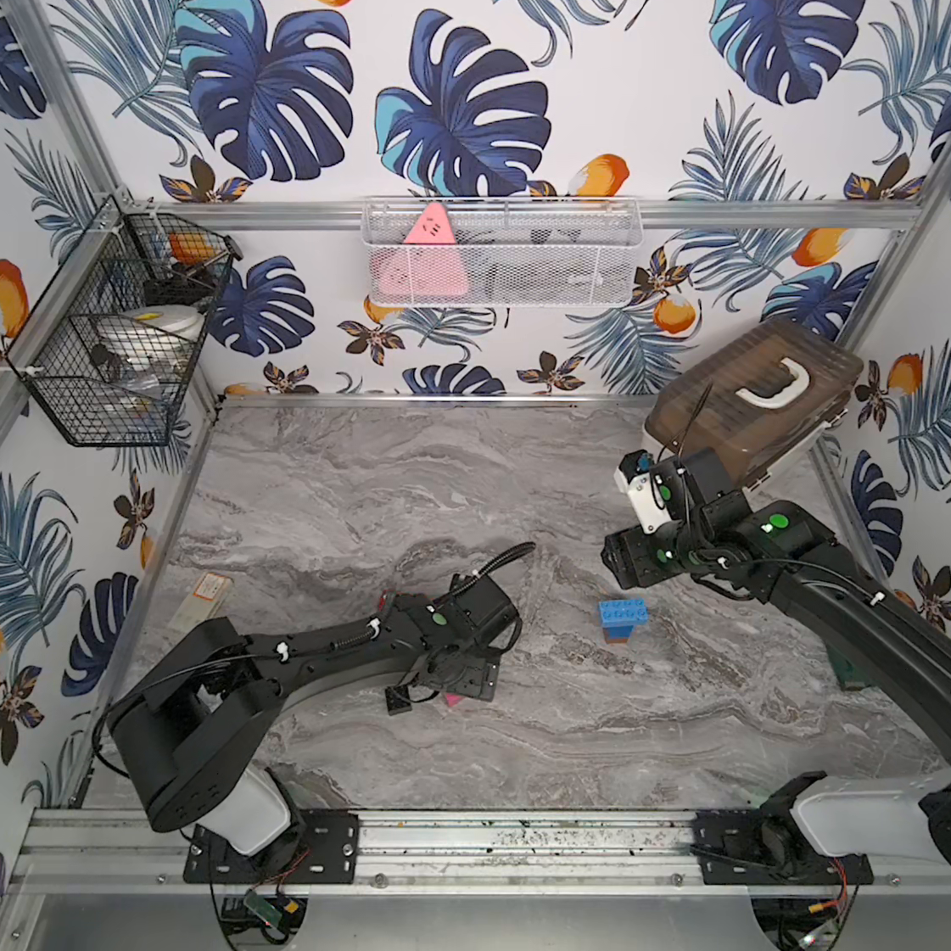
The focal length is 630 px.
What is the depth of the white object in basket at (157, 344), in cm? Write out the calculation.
Edge pixels: (114, 344), (200, 344)
Real size: about 11.0 cm
Size in the image = 200 - 114 = 86 px
Distance from the camera = focal length * real size / size in the image = 630 * 11.0 / 86 = 80.6 cm
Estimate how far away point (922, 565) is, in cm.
96.8
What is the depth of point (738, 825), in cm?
77.0
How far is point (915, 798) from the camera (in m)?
0.509
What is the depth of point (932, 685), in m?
0.446
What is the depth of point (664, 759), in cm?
82.9
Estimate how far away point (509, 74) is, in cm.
81.9
